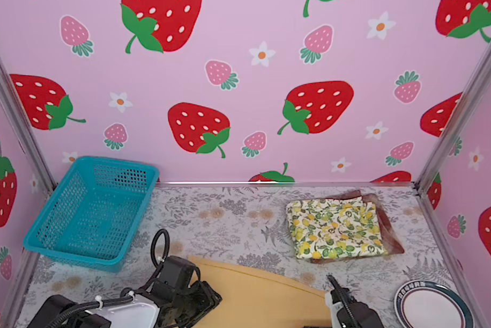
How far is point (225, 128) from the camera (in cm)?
112.6
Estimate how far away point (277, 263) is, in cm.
105.7
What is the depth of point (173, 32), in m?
0.915
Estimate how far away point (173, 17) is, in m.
0.889
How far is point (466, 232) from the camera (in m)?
1.079
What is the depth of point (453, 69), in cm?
98.7
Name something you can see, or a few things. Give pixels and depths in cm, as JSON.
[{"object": "red plaid skirt", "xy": [392, 244], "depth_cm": 107.6}, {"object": "teal plastic basket", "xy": [92, 219], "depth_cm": 115.8}]
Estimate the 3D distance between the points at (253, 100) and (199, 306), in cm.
56.6
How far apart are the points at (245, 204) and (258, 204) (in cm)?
3.9
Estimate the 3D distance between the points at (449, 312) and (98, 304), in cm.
86.5
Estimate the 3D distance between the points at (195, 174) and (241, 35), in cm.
44.0
